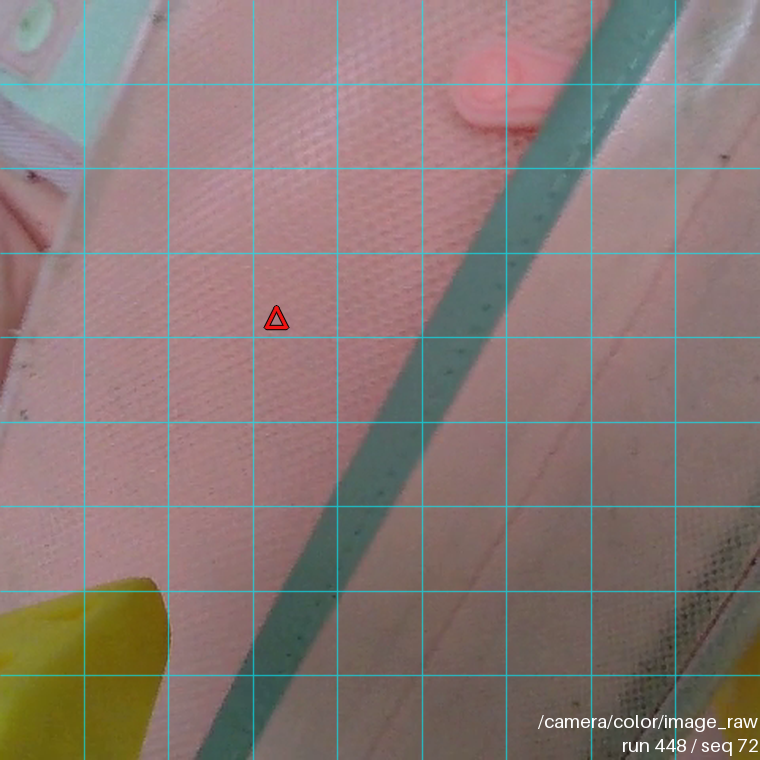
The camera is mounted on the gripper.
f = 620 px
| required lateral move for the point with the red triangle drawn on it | left |
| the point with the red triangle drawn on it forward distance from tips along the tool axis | 4 centimetres |
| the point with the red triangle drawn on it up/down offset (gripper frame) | 3 centimetres up |
